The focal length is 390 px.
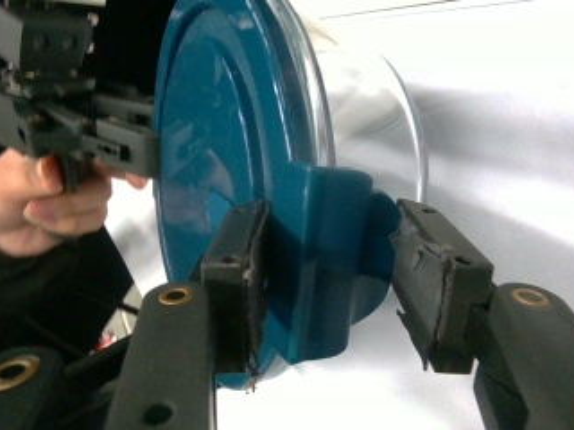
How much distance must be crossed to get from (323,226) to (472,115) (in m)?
0.131

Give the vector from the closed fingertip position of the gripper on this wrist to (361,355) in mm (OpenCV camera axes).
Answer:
(22, 54, 55)

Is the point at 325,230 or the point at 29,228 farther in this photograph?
the point at 29,228

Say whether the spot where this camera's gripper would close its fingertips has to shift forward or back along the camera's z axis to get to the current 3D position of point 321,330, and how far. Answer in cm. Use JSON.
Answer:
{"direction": "back", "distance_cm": 2.1}

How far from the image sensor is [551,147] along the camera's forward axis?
5.84 inches

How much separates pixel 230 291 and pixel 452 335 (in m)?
0.042

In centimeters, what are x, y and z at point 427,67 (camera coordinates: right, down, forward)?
(7.7, -8.1, 21.2)

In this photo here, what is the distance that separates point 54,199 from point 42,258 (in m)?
0.103

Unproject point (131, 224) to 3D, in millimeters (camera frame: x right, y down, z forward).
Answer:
(-162, 10, 409)

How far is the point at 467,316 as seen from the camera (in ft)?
0.233

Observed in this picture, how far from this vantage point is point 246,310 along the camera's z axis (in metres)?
0.070

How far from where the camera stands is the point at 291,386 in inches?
7.30

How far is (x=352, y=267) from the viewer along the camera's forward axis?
0.090m

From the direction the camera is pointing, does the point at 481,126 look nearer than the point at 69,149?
Yes

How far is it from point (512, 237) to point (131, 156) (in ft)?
0.588

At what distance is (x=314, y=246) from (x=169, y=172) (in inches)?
5.42

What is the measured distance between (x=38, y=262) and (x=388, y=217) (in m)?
0.329

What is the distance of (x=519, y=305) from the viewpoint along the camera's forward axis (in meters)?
0.066

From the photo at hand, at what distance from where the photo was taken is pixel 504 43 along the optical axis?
18.3 centimetres

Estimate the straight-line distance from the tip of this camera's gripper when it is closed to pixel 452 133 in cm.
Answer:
10.8

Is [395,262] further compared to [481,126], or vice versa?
[481,126]

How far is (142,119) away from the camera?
249mm

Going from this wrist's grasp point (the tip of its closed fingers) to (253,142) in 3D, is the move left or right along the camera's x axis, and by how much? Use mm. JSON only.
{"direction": "left", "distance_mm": 19}

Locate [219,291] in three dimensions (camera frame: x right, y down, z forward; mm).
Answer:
(-12, 13, 69)

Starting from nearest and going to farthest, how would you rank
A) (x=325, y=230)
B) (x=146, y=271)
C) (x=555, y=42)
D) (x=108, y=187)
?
(x=325, y=230) < (x=555, y=42) < (x=108, y=187) < (x=146, y=271)

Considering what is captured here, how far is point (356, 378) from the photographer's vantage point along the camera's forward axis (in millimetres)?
164

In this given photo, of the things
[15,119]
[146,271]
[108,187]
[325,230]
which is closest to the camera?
[325,230]
